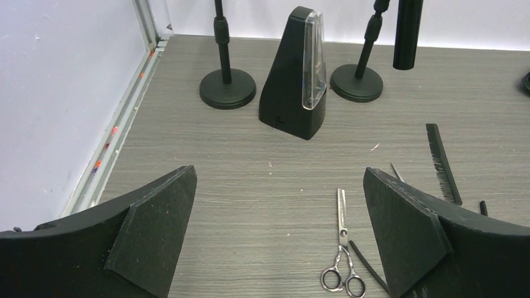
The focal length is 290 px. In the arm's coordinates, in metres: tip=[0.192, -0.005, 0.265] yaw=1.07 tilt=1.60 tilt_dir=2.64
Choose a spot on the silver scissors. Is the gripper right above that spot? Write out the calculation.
Silver scissors: pixel (342, 284)
Going straight down, the gripper lands: below the picture
Offset right in the picture ≈ 0.089 m
Offset up in the picture ≈ 0.016 m
Picture right, in the arm's axes = (cos(yaw), sin(yaw)) = (cos(1.07), sin(1.07)) = (0.480, 0.877)
Picture up, in the arm's axes = (-sin(yaw), cos(yaw)) = (-0.877, 0.480)
Move = offset right · picture right + offset up · picture up = 0.089 · (0.480, 0.877) + 0.016 · (-0.877, 0.480) = (0.029, 0.086) m
New position = tip + move = (0.192, -0.005) + (0.029, 0.086) = (0.221, 0.081) m
Distance to move = √(0.029² + 0.086²) = 0.091 m
Lined up (within 0.02 m)? 0.091 ≥ 0.02, so no
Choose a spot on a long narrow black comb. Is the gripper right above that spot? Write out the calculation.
Long narrow black comb: pixel (449, 188)
Going straight down, the gripper lands: below the picture
Offset right in the picture ≈ 0.279 m
Offset up in the picture ≈ 0.157 m
Picture right, in the arm's axes = (cos(yaw), sin(yaw)) = (cos(1.07), sin(1.07)) = (0.480, 0.877)
Picture up, in the arm's axes = (-sin(yaw), cos(yaw)) = (-0.877, 0.480)
Move = offset right · picture right + offset up · picture up = 0.279 · (0.480, 0.877) + 0.157 · (-0.877, 0.480) = (-0.004, 0.320) m
New position = tip + move = (0.192, -0.005) + (-0.004, 0.320) = (0.188, 0.315) m
Distance to move = √((-0.004)² + 0.320²) = 0.320 m
Lined up (within 0.02 m)? 0.320 ≥ 0.02, so no
